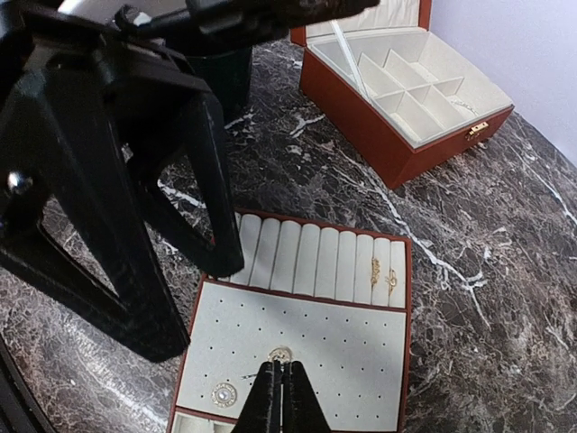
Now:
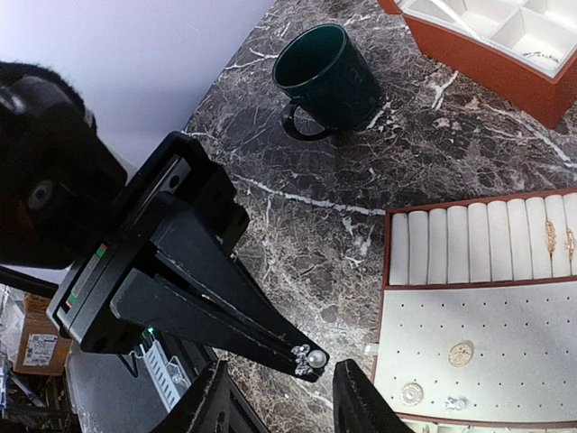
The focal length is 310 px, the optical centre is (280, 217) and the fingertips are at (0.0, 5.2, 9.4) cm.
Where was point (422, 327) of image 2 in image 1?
[239, 327]
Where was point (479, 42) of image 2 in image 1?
[363, 98]
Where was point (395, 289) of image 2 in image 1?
[215, 283]
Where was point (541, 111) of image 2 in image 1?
[388, 172]
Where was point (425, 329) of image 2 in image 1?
[242, 329]
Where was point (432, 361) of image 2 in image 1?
[247, 362]
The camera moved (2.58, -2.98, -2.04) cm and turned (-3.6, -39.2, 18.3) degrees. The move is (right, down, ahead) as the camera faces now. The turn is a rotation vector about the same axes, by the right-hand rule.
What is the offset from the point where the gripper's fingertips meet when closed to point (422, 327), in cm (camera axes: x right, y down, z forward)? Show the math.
Match in image 1: (239, 327)
Lens distortion: too large to triangulate
Estimated depth ≈ 18.4 cm
Right of the camera ≈ 9.6 cm
Down from the camera ≈ 7.4 cm
From the fingertips = (right, down, depth) − fingertips = (9.6, 7.4, 18.4) − (0.0, 5.2, 9.4) = (9.6, 2.2, 9.0) cm
Between the fingers? no
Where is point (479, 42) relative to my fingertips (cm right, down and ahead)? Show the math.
Match in image 1: (363, 98)
Lens distortion: too large to triangulate
Estimated depth ≈ 18.4 cm
Right of the camera ≈ 15.9 cm
Down from the camera ≈ -13.9 cm
From the fingertips = (right, down, depth) − fingertips = (15.9, -13.9, 18.4) − (0.0, 5.2, 9.4) = (15.9, -19.1, 9.0) cm
Between the fingers? no
